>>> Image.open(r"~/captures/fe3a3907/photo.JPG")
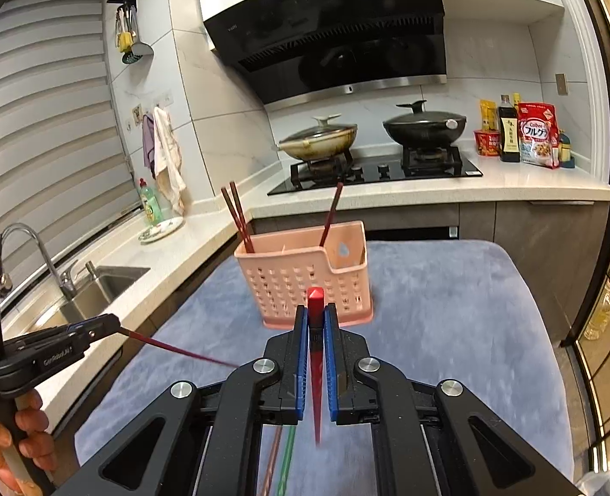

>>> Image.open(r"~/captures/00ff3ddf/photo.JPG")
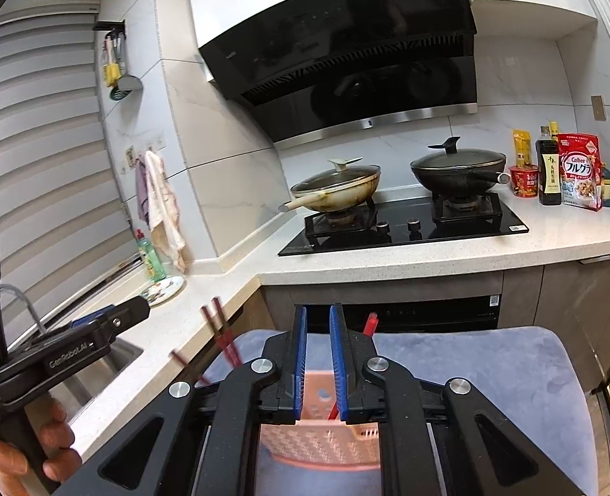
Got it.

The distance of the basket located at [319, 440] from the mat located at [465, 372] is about 26.6 cm.
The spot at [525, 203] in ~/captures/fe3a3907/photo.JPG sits 58.2 cm from the camera.
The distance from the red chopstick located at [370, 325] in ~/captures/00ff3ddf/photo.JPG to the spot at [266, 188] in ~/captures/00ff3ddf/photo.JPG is 98.8 cm.
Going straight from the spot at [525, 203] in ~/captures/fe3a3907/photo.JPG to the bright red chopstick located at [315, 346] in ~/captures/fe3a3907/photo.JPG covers 81.5 cm.
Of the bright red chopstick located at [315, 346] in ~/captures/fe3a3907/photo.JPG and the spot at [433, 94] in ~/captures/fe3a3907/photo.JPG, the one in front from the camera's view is the bright red chopstick located at [315, 346] in ~/captures/fe3a3907/photo.JPG.
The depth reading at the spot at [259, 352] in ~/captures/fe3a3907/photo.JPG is 39.5 cm.
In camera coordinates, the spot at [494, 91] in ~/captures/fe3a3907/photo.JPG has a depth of 84.9 cm.
